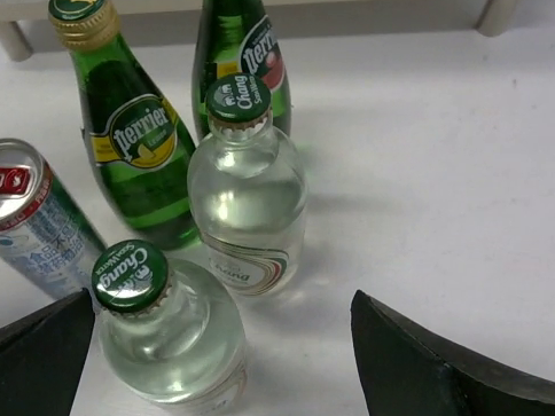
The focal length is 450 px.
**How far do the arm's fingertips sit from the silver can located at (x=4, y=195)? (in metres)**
0.13 metres.

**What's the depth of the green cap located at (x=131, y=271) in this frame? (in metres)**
0.15 metres.

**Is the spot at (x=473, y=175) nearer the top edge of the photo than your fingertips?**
Yes.

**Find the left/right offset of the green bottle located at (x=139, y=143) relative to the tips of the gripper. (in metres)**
Left by 0.05 metres.

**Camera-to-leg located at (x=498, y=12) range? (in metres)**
0.39 metres.

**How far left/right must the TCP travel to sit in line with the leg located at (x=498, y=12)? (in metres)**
Right by 0.23 metres.

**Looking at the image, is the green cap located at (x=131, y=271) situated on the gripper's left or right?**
Left.

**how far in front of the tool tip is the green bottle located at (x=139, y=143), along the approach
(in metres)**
0.12 metres.

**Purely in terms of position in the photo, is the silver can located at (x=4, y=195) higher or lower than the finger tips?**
Higher.

